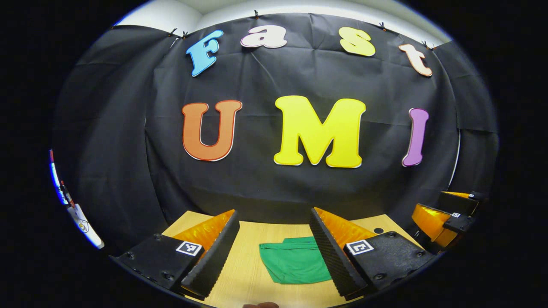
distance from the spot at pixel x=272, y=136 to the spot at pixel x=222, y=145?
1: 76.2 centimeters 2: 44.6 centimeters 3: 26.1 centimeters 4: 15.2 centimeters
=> 4: 15.2 centimeters
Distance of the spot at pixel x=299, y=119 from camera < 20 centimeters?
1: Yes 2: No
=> 2: No
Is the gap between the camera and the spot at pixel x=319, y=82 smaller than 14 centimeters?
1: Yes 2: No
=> 2: No
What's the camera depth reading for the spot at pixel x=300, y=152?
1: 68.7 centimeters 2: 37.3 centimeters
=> 2: 37.3 centimeters
